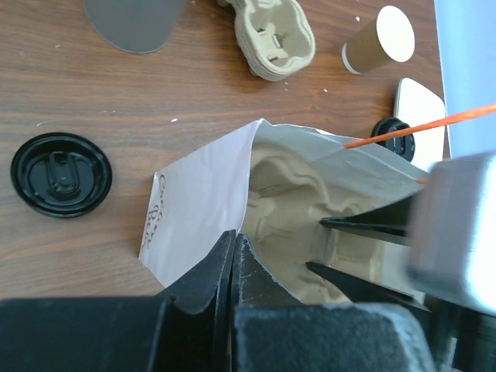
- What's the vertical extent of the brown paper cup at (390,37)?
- Around 3.7 inches
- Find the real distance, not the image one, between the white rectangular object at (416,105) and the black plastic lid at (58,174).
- Around 24.6 inches
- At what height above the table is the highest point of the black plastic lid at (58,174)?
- Around 1.8 inches
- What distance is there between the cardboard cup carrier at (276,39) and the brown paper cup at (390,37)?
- Around 7.3 inches
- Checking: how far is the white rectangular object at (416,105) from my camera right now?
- Around 23.7 inches
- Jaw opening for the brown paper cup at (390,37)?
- Around 3.0 inches
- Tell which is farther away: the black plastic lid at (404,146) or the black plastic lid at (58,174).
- The black plastic lid at (404,146)
